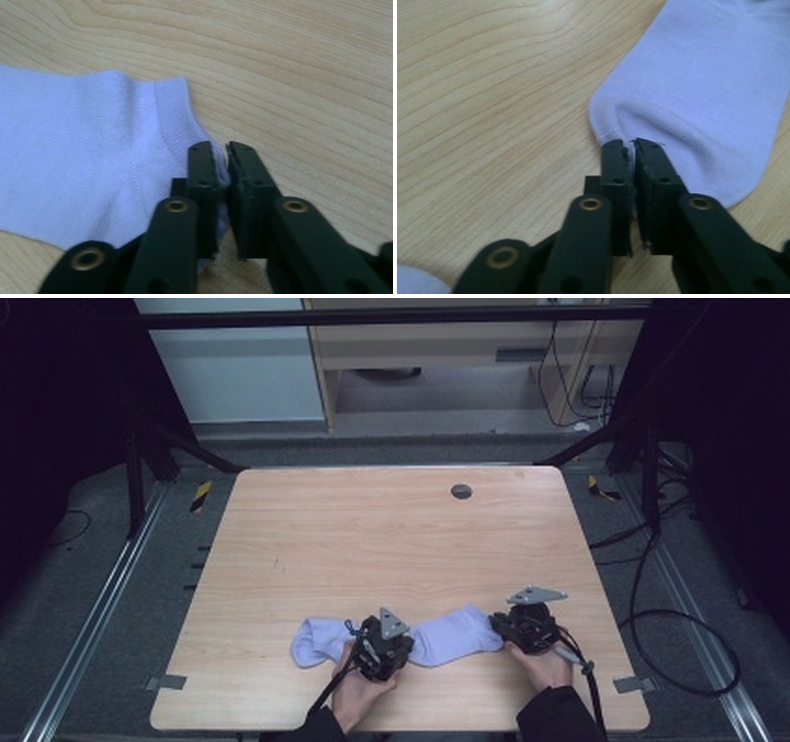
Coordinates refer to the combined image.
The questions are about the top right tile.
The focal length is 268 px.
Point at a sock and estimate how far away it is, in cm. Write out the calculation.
Location: (720, 86)
Edge pixels: (644, 36), (784, 104)
Size in pixels = √((784 − 644)² + (104 − 36)²) = 156 px
Physical size ≈ 7.6 cm
Distance from the camera = focal length × physical size ÷ size in pixels = 268 × 7.6 ÷ 156 = 13.1 cm
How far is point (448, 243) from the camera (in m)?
0.099
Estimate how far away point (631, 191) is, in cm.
7.5
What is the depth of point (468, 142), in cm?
11.6
